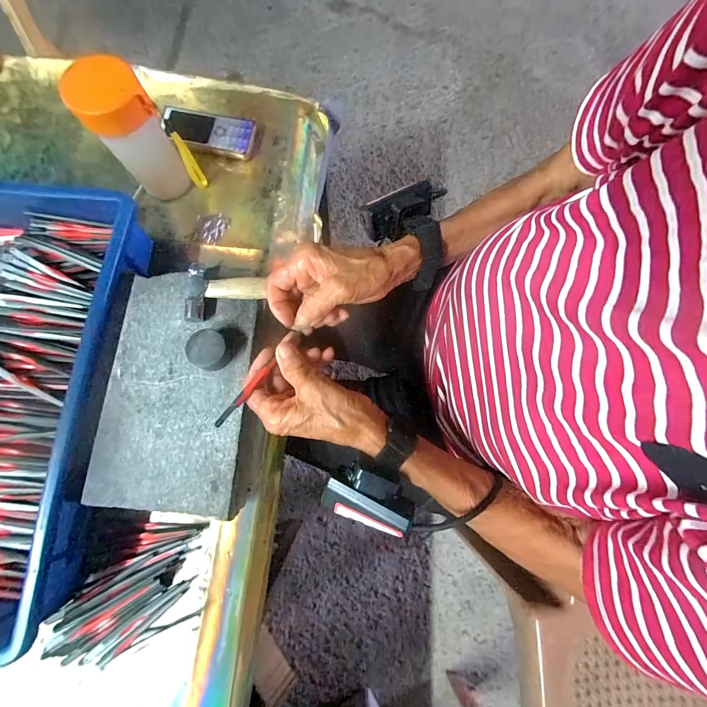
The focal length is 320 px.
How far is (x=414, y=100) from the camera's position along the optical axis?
1159mm

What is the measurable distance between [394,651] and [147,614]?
0.701 m

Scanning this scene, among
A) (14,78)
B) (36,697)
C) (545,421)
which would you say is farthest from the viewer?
(14,78)

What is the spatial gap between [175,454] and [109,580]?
0.455ft

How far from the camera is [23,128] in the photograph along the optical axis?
0.442 meters

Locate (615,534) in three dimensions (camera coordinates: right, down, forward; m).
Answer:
(0.166, 0.114, 0.204)

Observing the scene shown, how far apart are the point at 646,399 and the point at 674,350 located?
28 mm

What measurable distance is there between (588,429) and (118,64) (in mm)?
497

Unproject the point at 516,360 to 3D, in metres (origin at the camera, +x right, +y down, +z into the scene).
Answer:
(0.120, 0.005, 0.239)

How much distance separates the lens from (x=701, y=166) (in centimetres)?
14.5

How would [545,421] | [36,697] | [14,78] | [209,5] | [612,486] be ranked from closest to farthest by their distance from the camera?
[612,486]
[545,421]
[36,697]
[14,78]
[209,5]

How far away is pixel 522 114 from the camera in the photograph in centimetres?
114.5

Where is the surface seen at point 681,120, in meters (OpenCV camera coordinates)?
(0.172, -0.122, 0.169)

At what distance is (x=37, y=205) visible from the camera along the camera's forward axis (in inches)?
13.89

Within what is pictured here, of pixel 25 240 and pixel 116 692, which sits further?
pixel 25 240

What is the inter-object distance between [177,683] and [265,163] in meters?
0.593

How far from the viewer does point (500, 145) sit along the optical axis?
3.671 ft

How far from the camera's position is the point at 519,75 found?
118.1 centimetres

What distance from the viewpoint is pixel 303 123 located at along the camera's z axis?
1.552ft

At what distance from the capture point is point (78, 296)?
1.114 ft

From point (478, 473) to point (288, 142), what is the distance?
1.598 feet

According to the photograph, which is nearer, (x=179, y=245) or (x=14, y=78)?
(x=179, y=245)

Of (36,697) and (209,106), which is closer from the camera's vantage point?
(36,697)
